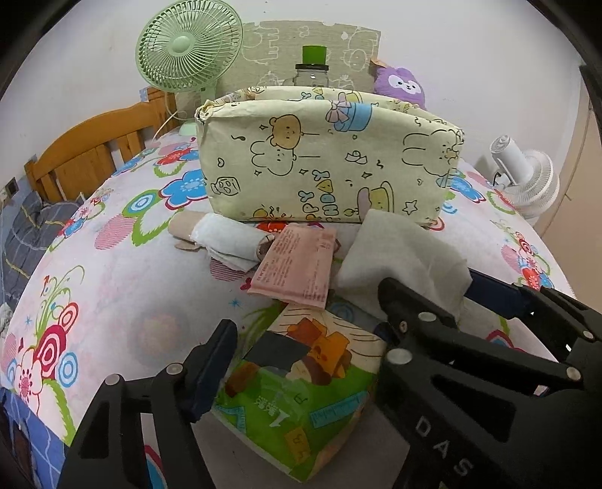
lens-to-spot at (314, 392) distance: 0.079 m
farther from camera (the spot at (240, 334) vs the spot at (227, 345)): the spot at (240, 334)
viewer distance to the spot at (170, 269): 0.154 m
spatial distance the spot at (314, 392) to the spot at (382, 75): 0.654 m
